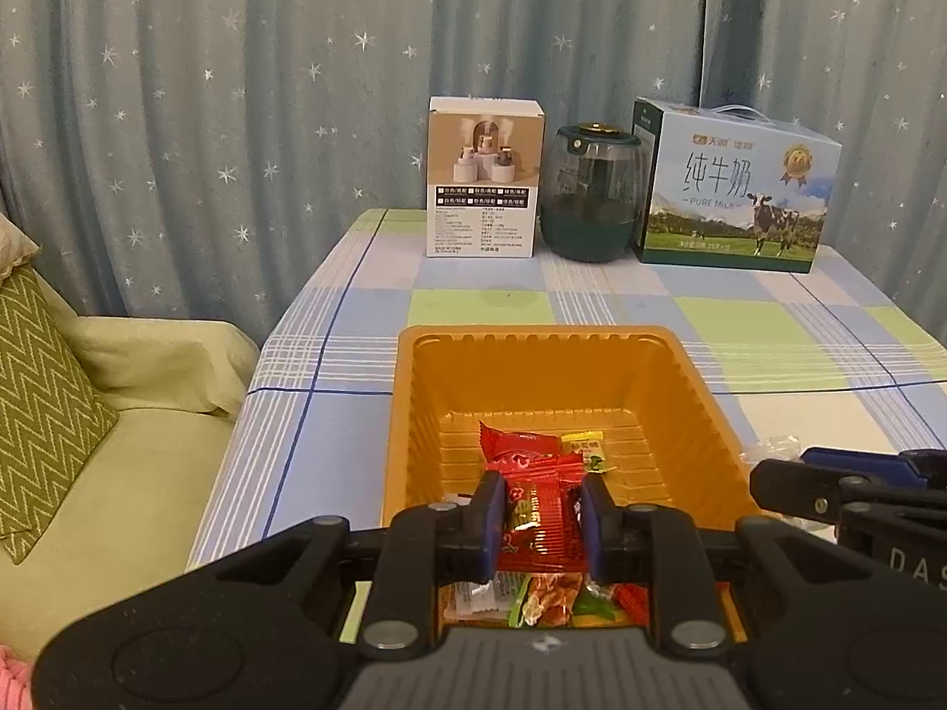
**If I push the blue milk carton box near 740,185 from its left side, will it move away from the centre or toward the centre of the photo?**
away from the centre

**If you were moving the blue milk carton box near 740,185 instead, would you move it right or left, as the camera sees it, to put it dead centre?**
left

